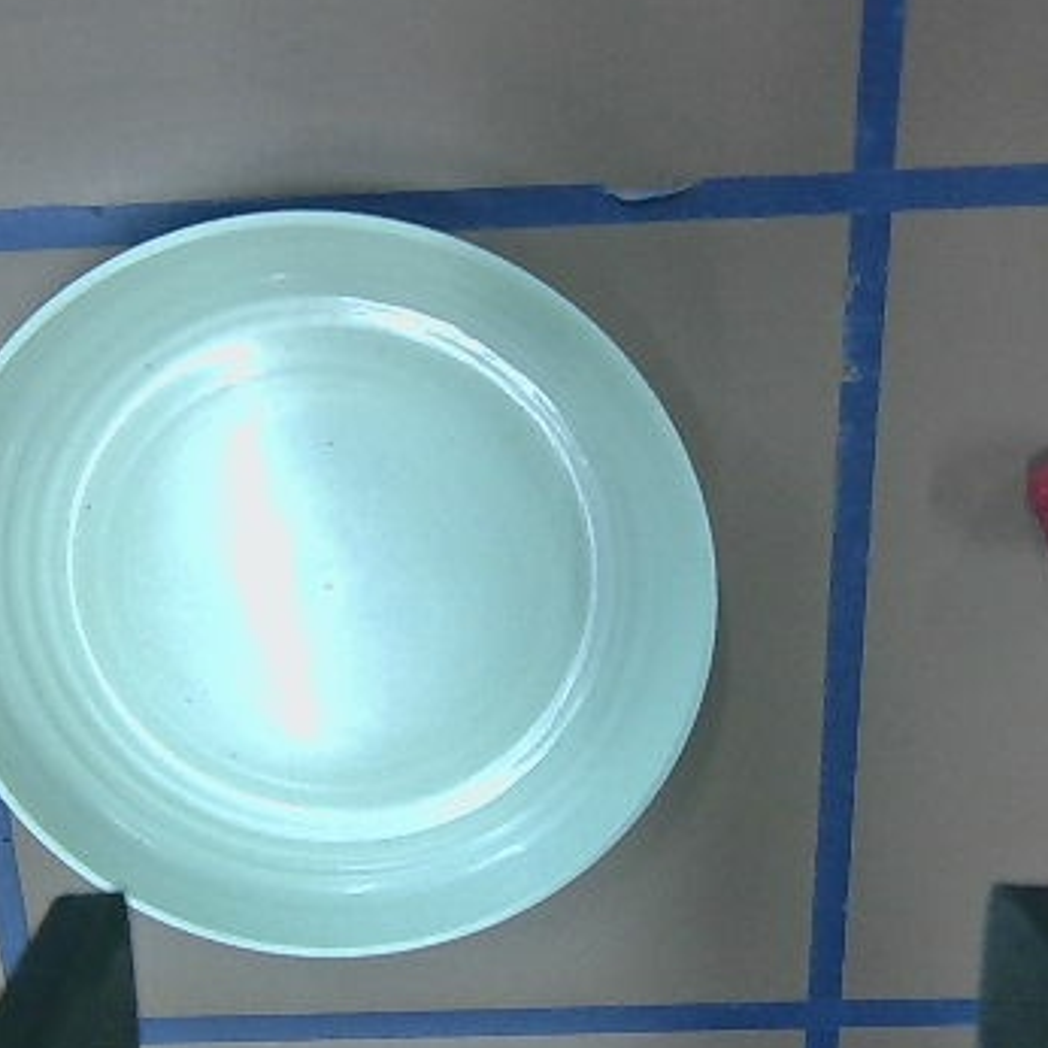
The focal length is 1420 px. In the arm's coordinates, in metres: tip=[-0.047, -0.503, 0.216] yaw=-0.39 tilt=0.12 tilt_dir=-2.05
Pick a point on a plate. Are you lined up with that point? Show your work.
Plate: pixel (319, 543)
Going straight down, the gripper lands at: (524, 470)
Offset right in the picture ≈ -0.053 m
Offset up in the picture ≈ -0.019 m
Picture right, in the arm's axes = (cos(yaw), sin(yaw)) = (cos(-0.39), sin(-0.39)) = (0.925, -0.380)
Picture up, in the arm's axes = (-sin(yaw), cos(yaw)) = (0.380, 0.925)
Move = offset right × picture right + offset up × picture up = -0.053 × (0.925, -0.380) + (-0.019) × (0.380, 0.925) = (-0.056, 0.003) m
New position = tip + move = (-0.047, -0.503) + (-0.056, 0.003) = (-0.103, -0.500) m
Length of the move = √((-0.056)² + 0.003²) = 0.056 m
Lined up (within 0.02 m)? 0.056 ≥ 0.02, so no
